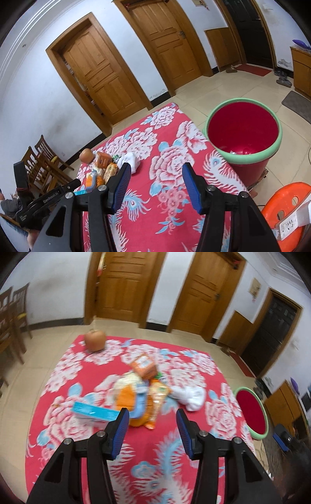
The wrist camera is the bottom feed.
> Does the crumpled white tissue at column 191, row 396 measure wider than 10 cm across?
no
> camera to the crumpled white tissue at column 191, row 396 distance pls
roughly 24.2 cm
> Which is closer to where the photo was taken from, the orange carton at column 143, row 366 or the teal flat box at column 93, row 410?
the teal flat box
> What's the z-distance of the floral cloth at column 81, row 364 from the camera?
roughly 27.1 cm
